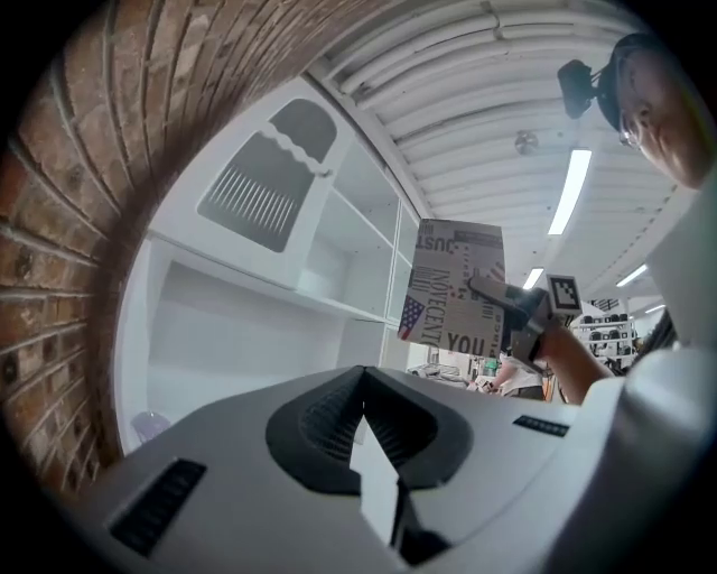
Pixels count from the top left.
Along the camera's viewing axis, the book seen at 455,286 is 266 millimeters out.
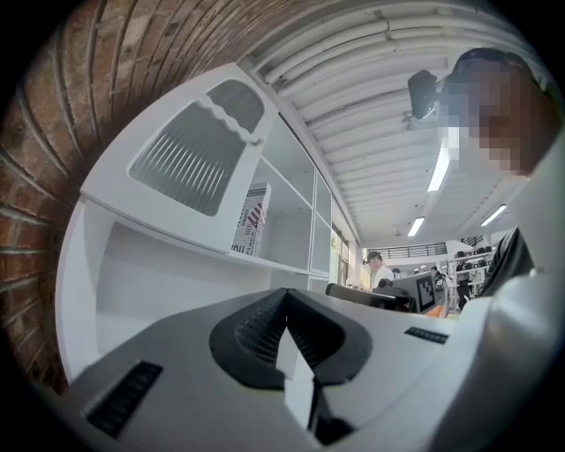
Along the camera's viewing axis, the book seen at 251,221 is 398 millimeters out.
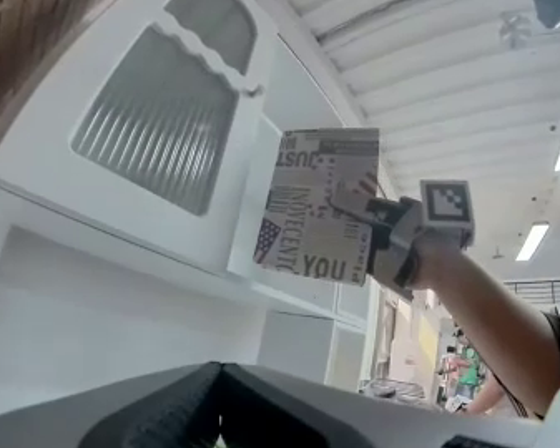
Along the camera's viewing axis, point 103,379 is 386 millimeters out.
